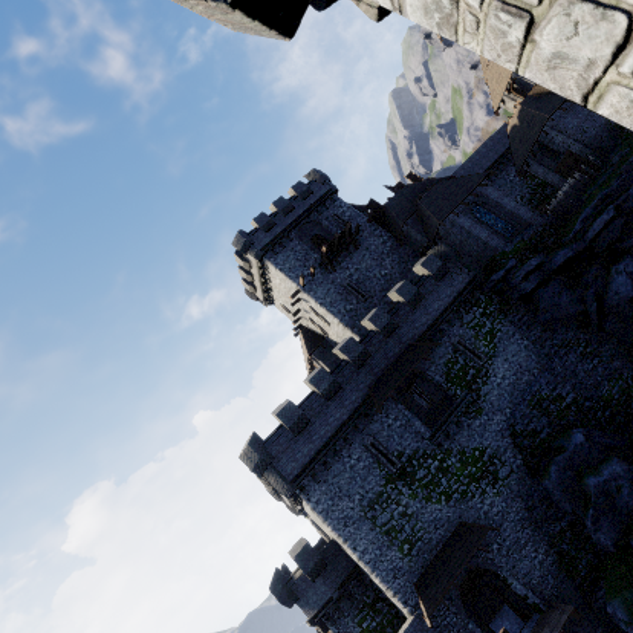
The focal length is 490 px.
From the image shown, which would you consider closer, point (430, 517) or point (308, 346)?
point (430, 517)

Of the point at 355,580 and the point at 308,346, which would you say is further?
the point at 308,346

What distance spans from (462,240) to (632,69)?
38.1 m

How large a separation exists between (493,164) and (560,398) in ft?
109

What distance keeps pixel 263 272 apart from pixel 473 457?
79.8ft

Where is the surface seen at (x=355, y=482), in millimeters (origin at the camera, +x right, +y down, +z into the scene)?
(2277, 9873, 31363)

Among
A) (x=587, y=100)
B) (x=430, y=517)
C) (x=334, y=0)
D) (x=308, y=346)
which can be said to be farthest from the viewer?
(x=308, y=346)

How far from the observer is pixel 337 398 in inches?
1297

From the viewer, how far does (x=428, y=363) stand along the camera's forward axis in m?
34.4

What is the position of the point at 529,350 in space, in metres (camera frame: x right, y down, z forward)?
(14.44, 2.12, 34.79)

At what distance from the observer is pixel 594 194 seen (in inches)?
1360

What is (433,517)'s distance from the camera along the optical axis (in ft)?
101

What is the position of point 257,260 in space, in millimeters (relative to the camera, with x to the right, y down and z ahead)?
(-5414, -5235, 44005)

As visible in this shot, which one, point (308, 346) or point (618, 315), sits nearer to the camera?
point (618, 315)

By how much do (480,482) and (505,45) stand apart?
32041 millimetres

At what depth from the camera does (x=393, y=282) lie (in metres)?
43.1

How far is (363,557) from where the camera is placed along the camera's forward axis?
2991cm

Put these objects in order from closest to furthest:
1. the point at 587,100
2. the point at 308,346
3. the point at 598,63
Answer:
the point at 598,63
the point at 587,100
the point at 308,346

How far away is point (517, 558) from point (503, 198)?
2528 cm

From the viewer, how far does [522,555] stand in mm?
30019

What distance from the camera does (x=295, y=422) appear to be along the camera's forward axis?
104ft

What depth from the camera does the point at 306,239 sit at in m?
45.0

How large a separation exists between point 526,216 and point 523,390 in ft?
46.0
